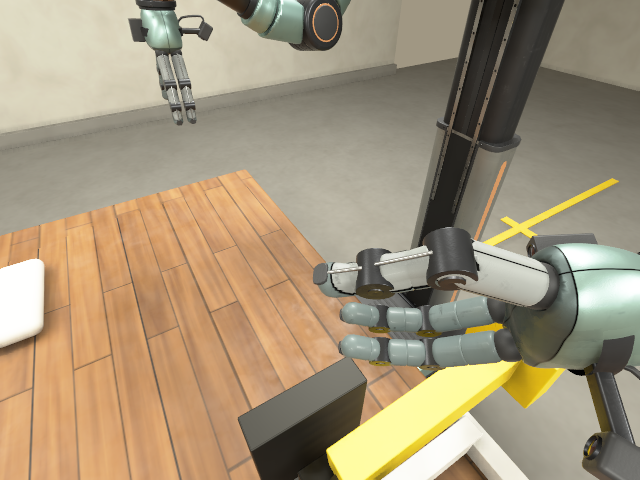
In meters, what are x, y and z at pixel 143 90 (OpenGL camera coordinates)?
(-1.684, 1.426, -3.299)

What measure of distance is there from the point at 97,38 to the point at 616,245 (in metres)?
4.10

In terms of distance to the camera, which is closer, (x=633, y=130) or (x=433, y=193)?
(x=433, y=193)

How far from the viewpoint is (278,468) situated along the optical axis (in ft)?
1.21

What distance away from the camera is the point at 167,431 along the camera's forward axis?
0.53 metres

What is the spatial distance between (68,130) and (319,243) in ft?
8.90

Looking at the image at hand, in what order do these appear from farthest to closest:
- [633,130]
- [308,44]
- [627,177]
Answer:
[633,130]
[627,177]
[308,44]

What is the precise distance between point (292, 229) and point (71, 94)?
3.26 m

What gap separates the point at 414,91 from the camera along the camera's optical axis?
4.09 metres

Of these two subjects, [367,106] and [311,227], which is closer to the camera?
[311,227]

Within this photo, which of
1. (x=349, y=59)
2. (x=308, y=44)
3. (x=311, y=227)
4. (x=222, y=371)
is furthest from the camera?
(x=349, y=59)

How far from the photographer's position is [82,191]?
2470 millimetres

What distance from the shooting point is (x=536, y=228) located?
213.3 cm

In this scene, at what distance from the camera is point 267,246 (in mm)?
845

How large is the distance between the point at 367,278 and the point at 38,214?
2.82 meters

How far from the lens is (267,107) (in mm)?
3713

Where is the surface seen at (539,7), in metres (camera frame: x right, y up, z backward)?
(0.421, 0.446, -0.663)

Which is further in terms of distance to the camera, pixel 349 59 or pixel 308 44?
pixel 349 59

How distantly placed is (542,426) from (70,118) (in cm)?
401.1

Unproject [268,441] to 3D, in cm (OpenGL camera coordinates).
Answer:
(-4.7, -18.3, -31.5)

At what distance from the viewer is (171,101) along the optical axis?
574mm

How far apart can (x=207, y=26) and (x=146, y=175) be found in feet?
7.68

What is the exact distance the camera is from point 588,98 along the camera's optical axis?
388.9 cm
